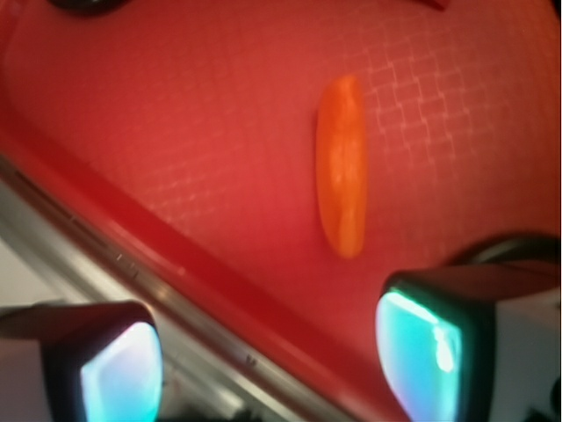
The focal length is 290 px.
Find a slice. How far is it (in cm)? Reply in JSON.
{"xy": [341, 175], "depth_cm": 9.9}
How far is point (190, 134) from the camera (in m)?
0.130
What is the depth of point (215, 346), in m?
0.128
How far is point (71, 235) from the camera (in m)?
0.135
